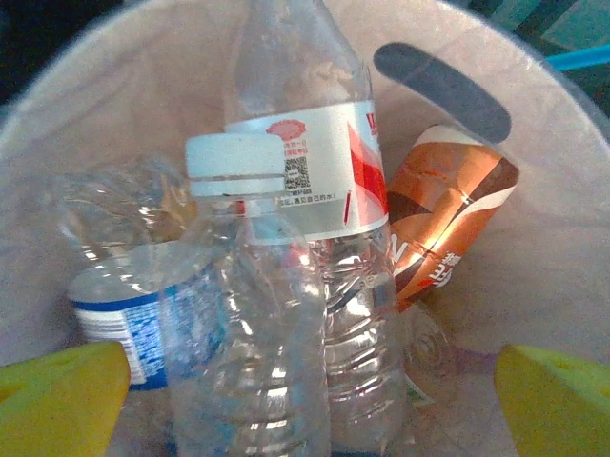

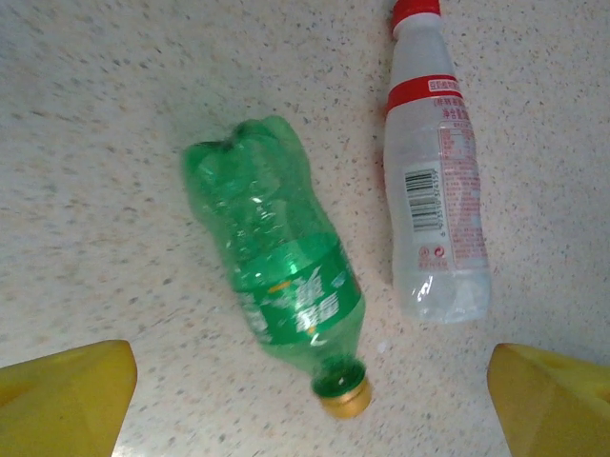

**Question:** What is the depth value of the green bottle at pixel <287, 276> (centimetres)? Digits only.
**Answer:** 16.3

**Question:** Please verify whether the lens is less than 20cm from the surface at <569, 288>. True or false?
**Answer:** False.

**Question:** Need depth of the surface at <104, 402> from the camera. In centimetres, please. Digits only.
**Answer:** 8.1

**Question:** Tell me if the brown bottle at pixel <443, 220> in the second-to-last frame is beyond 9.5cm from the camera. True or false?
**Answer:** True.

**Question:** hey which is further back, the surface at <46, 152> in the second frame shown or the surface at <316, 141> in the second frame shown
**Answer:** surface at <316, 141> in the second frame shown

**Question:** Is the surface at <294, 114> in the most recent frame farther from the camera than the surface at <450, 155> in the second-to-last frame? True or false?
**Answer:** True.

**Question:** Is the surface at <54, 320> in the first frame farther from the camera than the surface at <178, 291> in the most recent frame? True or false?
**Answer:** False.

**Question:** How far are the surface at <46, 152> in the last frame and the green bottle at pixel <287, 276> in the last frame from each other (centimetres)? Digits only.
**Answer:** 12.8

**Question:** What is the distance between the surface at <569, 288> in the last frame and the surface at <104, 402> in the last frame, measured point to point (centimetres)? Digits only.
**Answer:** 39.5

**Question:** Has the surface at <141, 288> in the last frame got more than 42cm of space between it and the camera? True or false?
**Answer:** False.

